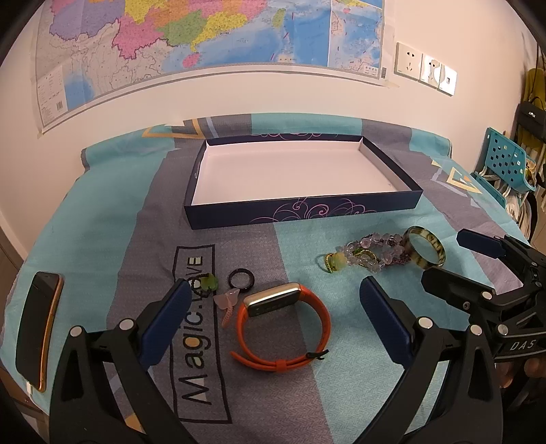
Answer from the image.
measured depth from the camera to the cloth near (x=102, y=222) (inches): 8.4
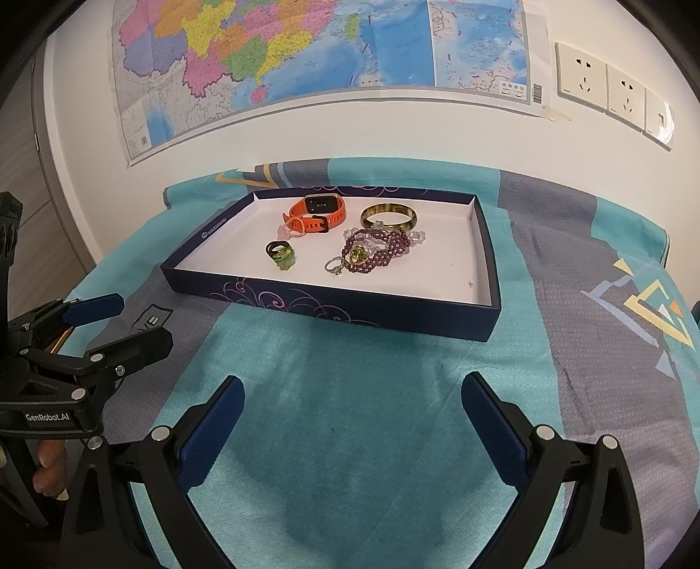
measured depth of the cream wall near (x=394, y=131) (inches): 12.8
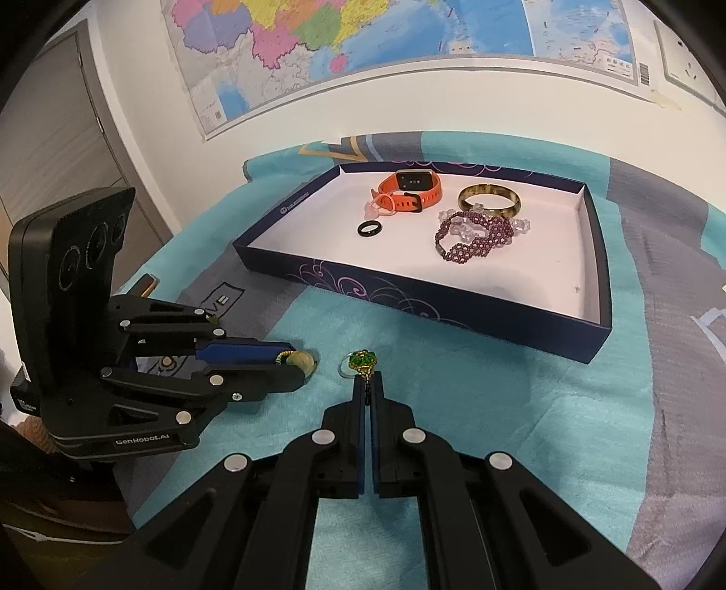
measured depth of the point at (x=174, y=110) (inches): 21.0
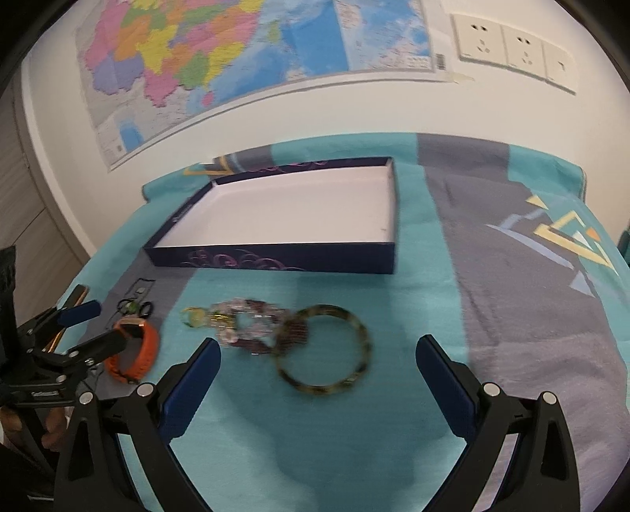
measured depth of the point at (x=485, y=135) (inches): 11.1
